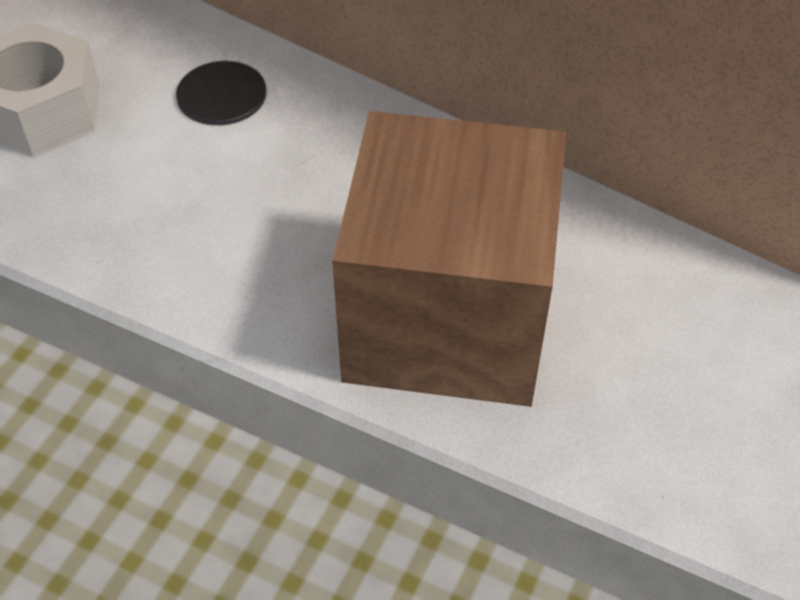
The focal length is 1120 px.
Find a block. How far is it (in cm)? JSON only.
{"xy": [448, 257], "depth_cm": 22.9}
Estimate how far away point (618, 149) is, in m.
0.291
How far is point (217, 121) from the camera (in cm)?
31.5
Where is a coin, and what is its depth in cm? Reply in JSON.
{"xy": [221, 93], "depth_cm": 32.2}
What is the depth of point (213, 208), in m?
0.298
